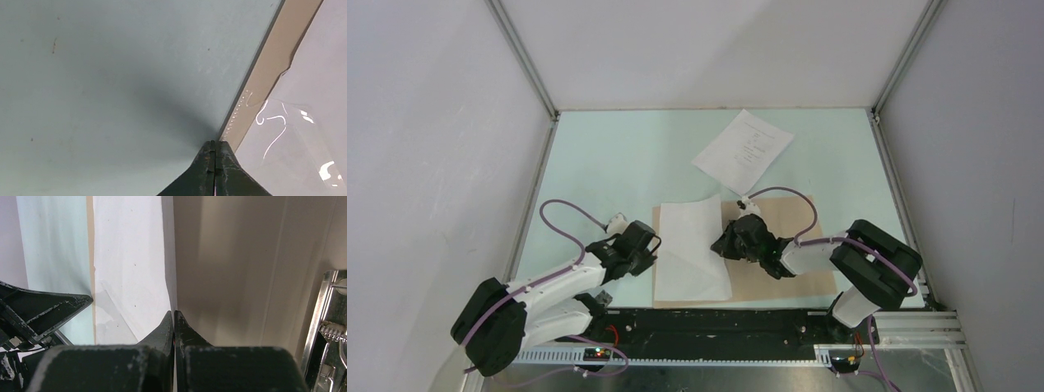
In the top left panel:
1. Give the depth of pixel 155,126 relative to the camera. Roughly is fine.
14 cm, roughly.
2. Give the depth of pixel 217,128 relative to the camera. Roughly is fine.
15 cm, roughly.
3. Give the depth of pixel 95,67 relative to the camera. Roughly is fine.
12 cm, roughly.
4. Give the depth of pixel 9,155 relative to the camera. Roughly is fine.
13 cm, roughly.
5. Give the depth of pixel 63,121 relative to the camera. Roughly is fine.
13 cm, roughly.
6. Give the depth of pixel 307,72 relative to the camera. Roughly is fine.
15 cm, roughly.
